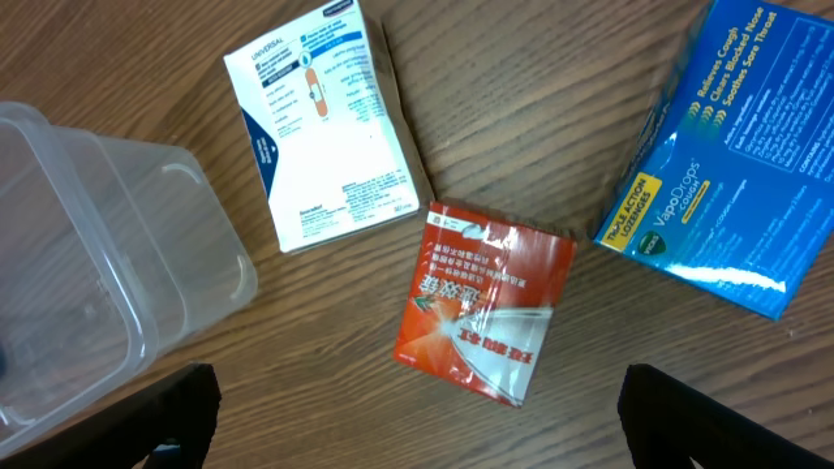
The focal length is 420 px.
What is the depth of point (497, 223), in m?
0.200
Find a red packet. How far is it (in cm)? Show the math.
Pixel: (493, 265)
Edges: (456, 383), (505, 221)
Size in pixels = sqrt((505 - 456)^2 + (383 - 221)^2) = 169 px
Real size ≈ 8.4 cm
Depth = focal length * real size / size in pixels = 420 * 8.4 / 169 = 20.9 cm
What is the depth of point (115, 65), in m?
0.287
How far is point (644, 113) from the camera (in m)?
0.203
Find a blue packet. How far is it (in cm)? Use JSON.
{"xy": [722, 214], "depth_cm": 17.0}
